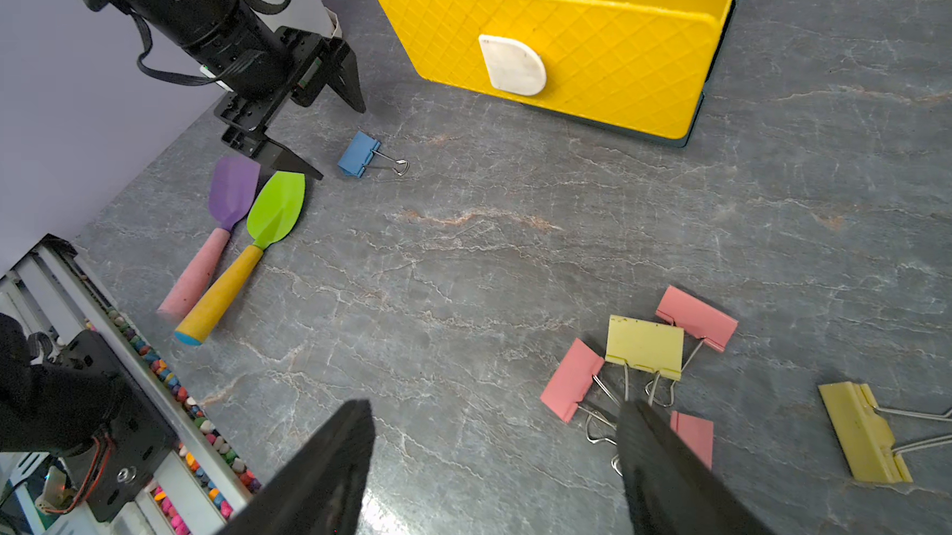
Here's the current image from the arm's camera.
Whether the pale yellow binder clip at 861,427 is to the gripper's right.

yes

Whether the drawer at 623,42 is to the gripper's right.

yes

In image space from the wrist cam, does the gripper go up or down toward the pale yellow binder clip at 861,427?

down

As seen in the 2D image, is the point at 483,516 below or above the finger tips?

below

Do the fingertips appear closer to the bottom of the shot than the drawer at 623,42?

yes

